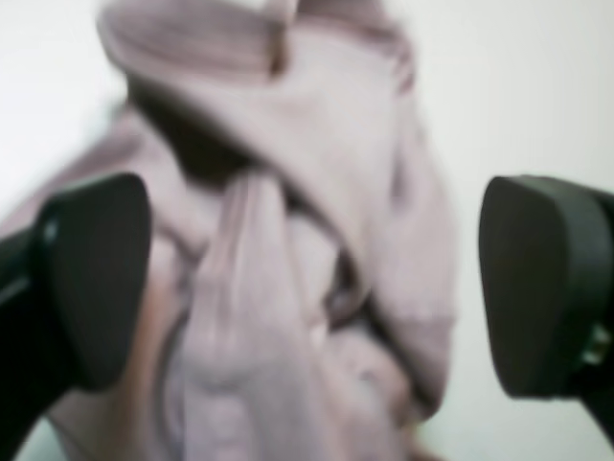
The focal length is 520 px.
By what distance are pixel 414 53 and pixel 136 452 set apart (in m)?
0.20

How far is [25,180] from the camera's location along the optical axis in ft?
0.55

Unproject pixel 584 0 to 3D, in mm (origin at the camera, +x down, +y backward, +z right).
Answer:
(-148, -331, 179)

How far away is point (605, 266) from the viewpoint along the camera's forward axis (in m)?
0.07

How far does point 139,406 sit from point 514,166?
8.37 inches

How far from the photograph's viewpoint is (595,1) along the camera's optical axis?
0.34 metres

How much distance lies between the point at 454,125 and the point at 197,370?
0.17m

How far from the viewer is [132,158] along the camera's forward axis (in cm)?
16.1

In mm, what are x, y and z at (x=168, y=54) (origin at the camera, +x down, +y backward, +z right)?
(-57, -171, -45)

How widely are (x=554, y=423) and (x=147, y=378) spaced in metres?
0.19

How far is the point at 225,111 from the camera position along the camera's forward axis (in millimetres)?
162

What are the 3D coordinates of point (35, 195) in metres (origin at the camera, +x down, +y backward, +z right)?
(-0.011, -0.167, -0.086)

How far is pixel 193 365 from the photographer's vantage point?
5.68 inches

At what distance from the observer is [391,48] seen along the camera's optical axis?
235mm

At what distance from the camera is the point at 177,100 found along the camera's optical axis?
16.2 centimetres

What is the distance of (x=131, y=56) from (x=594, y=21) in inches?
11.73

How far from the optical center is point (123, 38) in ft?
0.58

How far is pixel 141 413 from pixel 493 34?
258mm
